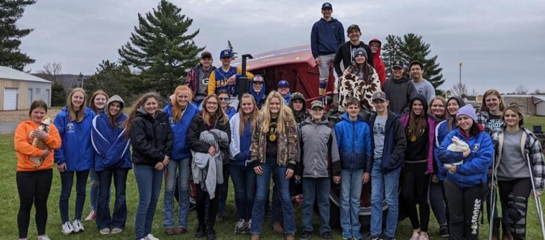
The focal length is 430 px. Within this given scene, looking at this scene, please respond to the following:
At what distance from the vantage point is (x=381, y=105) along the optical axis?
5.29 m

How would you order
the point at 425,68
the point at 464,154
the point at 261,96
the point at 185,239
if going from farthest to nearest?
the point at 425,68 → the point at 261,96 → the point at 185,239 → the point at 464,154

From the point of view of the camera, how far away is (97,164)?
5410 mm

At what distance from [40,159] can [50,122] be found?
0.46 metres

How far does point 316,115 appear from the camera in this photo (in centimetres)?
533

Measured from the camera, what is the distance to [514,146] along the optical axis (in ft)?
16.1

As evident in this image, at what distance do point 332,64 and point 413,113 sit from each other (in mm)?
2662

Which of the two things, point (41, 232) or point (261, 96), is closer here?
point (41, 232)

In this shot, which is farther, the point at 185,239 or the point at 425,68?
the point at 425,68

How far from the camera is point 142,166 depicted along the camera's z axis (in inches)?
198

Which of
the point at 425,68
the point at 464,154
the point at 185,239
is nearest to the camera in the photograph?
the point at 464,154

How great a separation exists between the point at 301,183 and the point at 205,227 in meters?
1.37

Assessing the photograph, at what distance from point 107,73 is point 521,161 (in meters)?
47.5

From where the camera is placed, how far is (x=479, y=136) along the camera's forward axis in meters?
4.63

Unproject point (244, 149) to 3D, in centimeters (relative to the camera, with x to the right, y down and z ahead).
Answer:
(-34, 37, 535)

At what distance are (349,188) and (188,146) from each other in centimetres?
210

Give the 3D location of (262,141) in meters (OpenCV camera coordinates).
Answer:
(-0.12, 0.26, 5.23)

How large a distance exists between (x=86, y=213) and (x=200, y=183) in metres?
2.64

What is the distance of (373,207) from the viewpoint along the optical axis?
535cm

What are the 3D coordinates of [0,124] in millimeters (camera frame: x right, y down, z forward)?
(-14649, 235, 23172)

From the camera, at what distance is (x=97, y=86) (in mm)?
43906

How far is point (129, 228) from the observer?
590 centimetres

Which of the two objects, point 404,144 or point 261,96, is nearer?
point 404,144
